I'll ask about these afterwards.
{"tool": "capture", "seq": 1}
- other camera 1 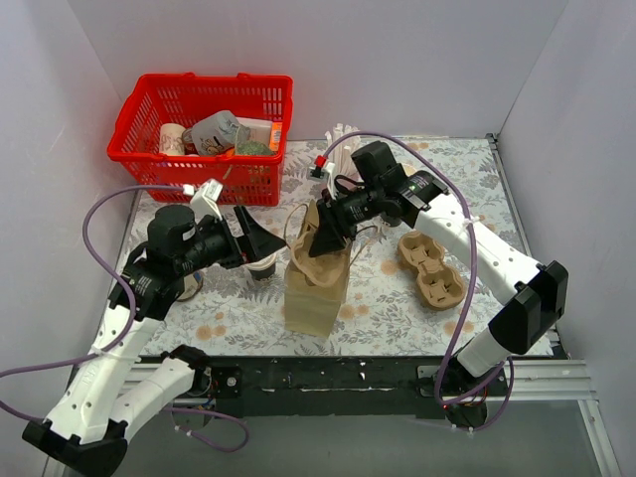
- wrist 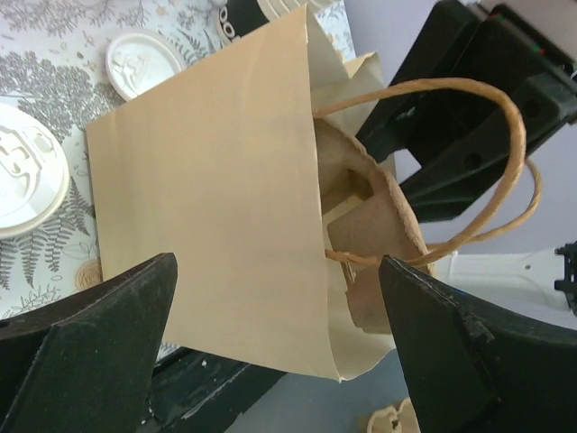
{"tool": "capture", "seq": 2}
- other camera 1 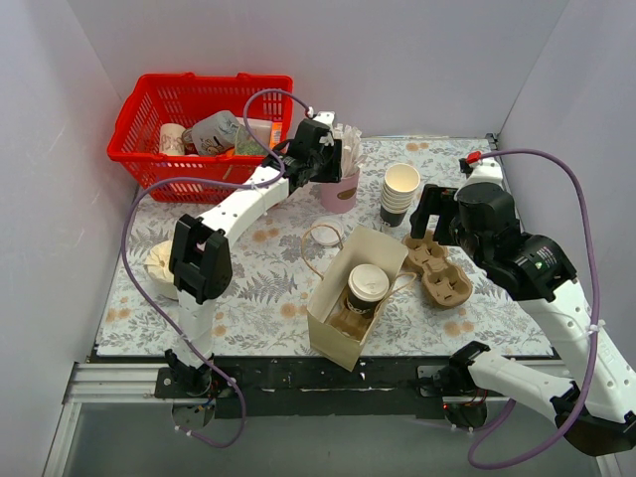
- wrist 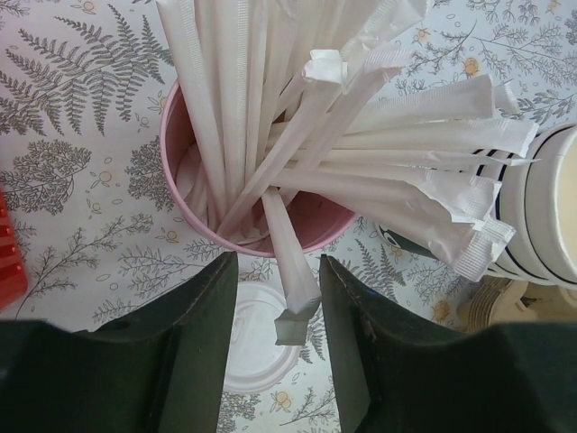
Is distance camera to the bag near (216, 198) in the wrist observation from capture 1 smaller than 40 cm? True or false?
true

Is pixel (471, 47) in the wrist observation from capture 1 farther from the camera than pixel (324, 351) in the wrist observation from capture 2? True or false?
false

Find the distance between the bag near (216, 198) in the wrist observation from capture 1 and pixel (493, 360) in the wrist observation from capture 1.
19.1 cm

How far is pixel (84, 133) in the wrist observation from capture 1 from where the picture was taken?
36.2 cm

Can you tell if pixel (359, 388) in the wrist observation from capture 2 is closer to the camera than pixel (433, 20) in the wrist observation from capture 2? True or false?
true

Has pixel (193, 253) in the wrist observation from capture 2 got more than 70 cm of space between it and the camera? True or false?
false

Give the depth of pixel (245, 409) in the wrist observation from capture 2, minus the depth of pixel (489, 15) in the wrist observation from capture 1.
13.8 cm

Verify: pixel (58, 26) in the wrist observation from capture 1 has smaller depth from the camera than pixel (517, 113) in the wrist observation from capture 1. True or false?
false

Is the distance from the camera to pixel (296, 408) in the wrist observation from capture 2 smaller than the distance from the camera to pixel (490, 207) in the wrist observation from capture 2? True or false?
false

